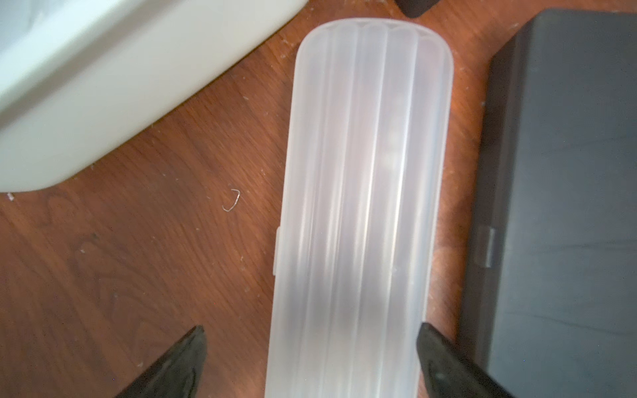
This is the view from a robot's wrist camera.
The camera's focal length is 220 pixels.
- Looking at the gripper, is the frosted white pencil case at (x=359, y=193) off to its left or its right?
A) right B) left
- A
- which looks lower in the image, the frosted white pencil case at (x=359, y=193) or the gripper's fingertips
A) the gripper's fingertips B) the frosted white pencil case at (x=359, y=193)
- A
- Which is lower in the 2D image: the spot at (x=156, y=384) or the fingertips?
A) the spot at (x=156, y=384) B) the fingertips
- A
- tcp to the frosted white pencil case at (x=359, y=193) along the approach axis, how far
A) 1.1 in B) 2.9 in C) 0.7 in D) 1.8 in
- D
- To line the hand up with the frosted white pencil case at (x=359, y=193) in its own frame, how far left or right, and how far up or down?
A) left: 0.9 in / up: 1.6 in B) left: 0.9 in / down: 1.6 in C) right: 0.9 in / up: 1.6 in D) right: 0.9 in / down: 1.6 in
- C
